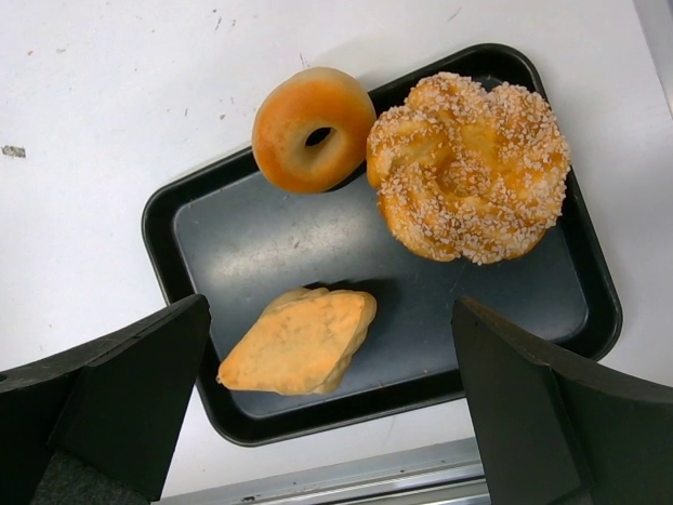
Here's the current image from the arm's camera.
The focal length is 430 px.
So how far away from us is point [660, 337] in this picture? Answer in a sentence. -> The depth is 0.298 m.
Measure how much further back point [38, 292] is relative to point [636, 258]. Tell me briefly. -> Just about 0.149 m.
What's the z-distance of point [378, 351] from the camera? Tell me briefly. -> About 0.353 m.
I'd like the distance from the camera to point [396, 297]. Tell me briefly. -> 0.345 m, roughly.
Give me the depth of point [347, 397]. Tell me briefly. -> 0.363 m from the camera.
